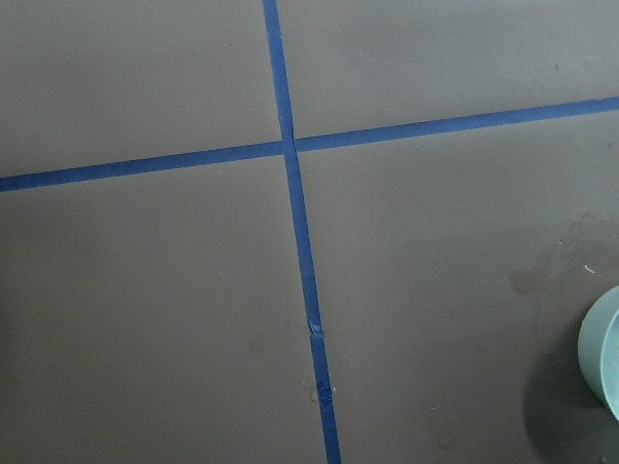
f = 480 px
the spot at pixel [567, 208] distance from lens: 0.352 meters.
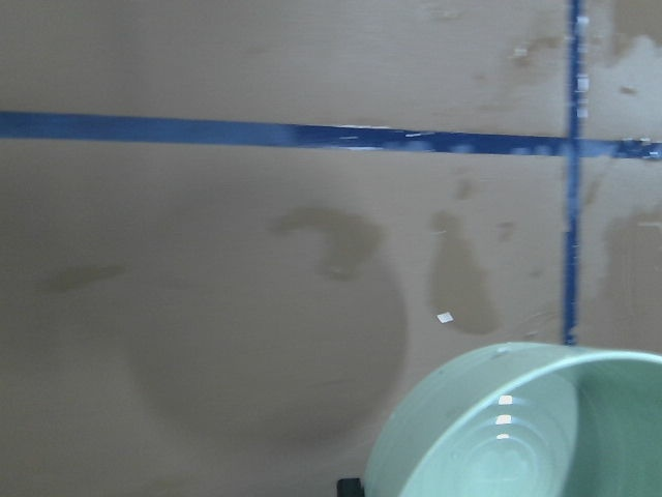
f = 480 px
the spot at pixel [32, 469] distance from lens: 0.180 meters.
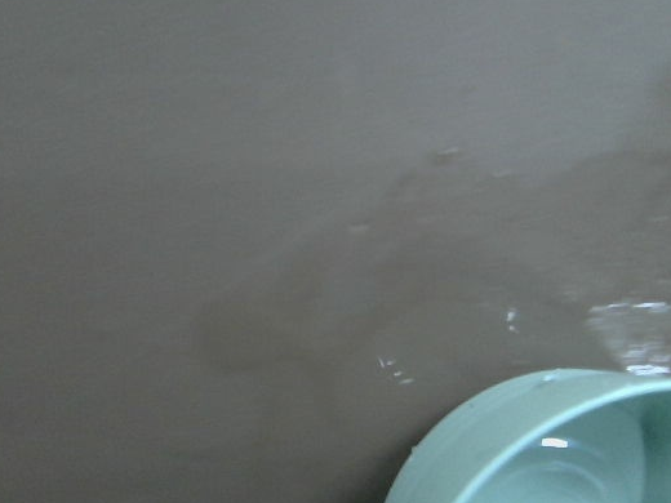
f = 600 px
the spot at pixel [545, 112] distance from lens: 0.165 meters.
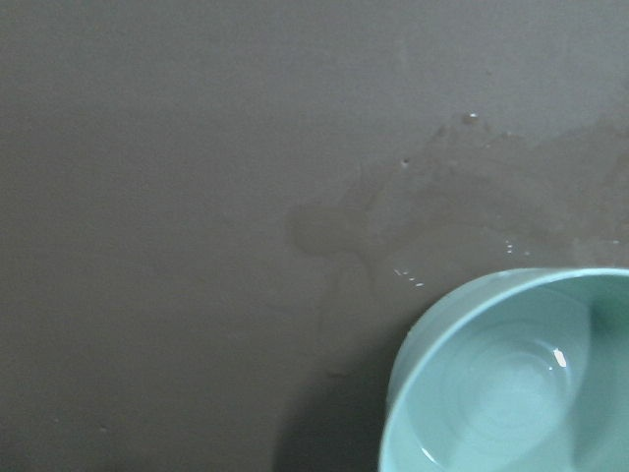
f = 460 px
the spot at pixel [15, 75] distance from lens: 0.153 meters.
